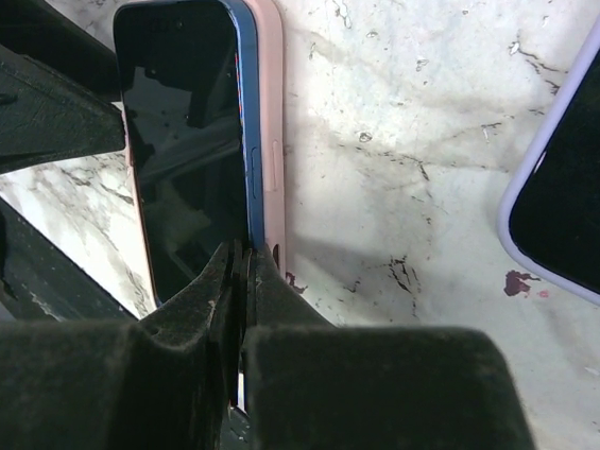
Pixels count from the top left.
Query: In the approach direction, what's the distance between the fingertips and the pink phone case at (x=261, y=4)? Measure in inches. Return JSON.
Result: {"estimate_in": 1.7}
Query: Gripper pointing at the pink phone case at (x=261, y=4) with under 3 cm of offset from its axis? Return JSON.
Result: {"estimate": false}
